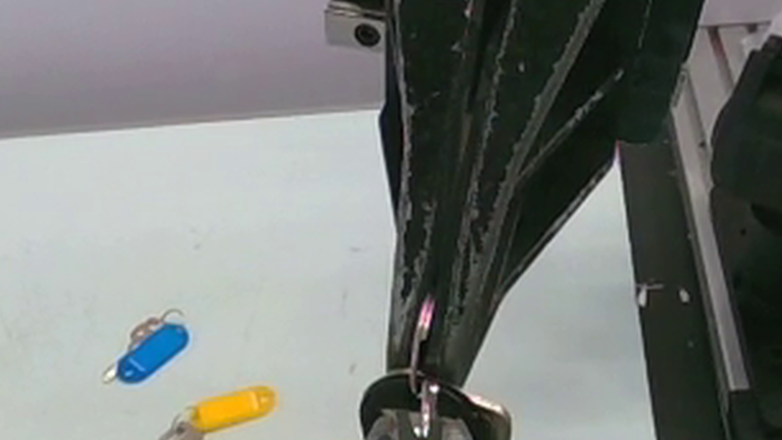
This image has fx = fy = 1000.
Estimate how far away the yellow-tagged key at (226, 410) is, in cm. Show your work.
Real size ~ 4.9 cm
Edges: (190, 422), (275, 396)
Size in the image = sqrt((275 - 190)**2 + (422 - 396)**2) = 89 px
Depth = focal length * real size / size in the image = 1000 * 4.9 / 89 = 55.1 cm
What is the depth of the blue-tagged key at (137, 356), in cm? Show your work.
Real size ~ 5.7 cm
Edges: (106, 383), (181, 321)
Size in the image = sqrt((181 - 106)**2 + (383 - 321)**2) = 97 px
Depth = focal length * real size / size in the image = 1000 * 5.7 / 97 = 58.8 cm
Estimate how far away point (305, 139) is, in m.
0.750
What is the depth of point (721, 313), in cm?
56.1
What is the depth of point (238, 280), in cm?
64.2
